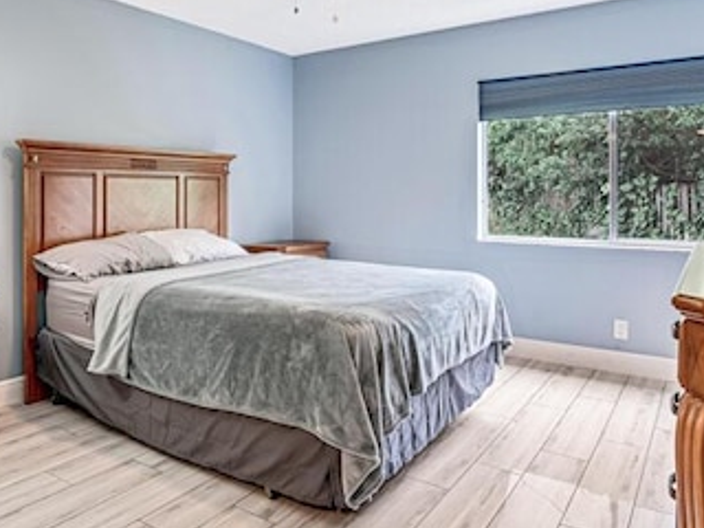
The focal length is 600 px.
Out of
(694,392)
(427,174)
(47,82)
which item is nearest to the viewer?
(694,392)

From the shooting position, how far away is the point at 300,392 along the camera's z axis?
243 cm

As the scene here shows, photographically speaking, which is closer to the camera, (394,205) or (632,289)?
(632,289)

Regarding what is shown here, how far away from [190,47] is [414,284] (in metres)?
2.63

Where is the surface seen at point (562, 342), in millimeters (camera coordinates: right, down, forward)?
(1447, 518, 4610)

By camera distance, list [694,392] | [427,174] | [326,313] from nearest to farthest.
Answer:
[694,392]
[326,313]
[427,174]

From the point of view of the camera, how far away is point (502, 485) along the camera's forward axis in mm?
2792

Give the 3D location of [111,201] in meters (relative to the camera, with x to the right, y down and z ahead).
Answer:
(-1.61, -0.42, 3.78)

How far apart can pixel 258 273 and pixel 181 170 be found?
133 cm

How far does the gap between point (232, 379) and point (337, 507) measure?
64 cm

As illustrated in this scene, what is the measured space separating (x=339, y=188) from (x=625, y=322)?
7.87 ft

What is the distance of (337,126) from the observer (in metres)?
5.31

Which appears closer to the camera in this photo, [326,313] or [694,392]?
[694,392]

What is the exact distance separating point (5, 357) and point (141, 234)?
1.07m

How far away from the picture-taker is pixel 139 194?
3972mm

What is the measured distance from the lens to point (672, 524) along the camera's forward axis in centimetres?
258

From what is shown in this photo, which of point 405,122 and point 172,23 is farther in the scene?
point 405,122

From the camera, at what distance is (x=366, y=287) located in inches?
122

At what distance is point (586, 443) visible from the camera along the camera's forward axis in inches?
129

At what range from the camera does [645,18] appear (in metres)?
4.09

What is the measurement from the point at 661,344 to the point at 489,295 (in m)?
1.46

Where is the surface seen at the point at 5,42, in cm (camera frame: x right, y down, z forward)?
(-202, -128, 311)

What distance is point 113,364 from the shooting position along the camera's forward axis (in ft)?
9.55
